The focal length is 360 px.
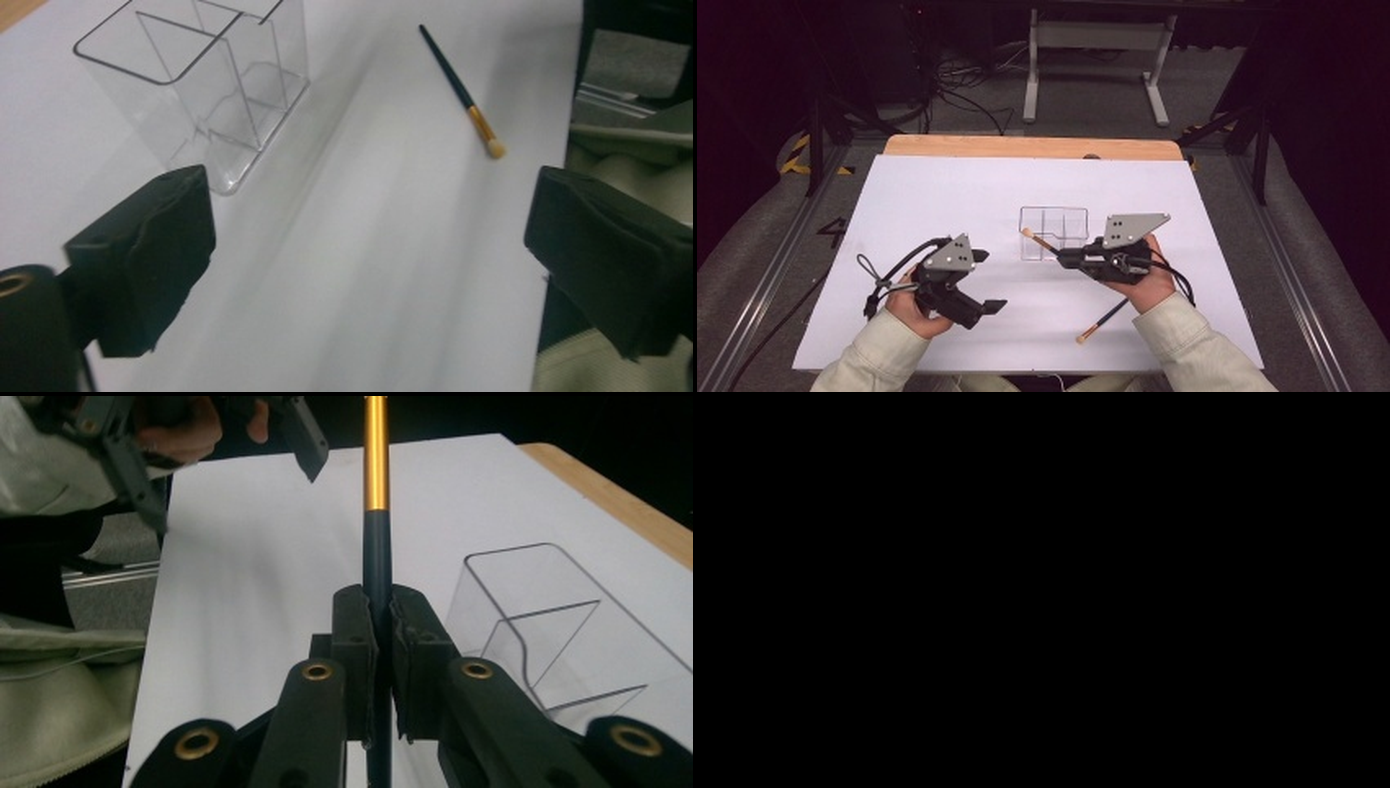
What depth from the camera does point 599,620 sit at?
0.600ft

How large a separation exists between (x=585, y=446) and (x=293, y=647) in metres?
1.492

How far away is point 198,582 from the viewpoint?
1.059 feet

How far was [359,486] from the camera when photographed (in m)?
0.447

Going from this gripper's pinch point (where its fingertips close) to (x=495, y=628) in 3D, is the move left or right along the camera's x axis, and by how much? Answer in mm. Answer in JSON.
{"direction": "right", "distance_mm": 65}

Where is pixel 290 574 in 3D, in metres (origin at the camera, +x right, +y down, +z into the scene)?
(-0.052, -0.016, 0.332)

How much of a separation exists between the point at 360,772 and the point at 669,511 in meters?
1.613

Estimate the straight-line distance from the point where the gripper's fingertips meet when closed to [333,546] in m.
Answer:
0.258

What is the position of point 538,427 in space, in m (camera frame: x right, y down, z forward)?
(0.660, -0.562, 1.207)

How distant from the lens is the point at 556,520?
0.404 m

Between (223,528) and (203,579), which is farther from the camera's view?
(223,528)

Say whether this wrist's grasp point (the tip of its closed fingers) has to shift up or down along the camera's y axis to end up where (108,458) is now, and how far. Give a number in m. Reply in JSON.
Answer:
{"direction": "up", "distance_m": 0.065}

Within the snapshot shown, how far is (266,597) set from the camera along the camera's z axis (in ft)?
1.021

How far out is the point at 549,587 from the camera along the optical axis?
0.699 ft

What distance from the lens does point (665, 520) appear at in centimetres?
43.4

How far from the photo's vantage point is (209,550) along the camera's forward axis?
35.5 cm

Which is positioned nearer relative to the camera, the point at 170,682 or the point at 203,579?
the point at 170,682

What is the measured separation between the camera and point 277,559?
0.346 meters

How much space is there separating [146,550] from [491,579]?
1.452m

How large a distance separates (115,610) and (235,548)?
1019 mm

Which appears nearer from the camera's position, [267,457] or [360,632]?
[360,632]

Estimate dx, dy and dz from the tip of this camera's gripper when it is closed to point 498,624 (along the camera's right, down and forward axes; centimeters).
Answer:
(6.5, 0.9, 6.0)

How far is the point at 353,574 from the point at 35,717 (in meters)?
0.259

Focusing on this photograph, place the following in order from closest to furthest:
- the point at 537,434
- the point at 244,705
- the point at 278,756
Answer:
the point at 278,756 → the point at 244,705 → the point at 537,434

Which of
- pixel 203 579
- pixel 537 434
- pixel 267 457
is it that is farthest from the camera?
pixel 537 434

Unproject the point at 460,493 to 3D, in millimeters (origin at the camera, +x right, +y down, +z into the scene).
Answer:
(142, -123, 442)

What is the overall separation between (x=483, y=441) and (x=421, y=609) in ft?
1.842
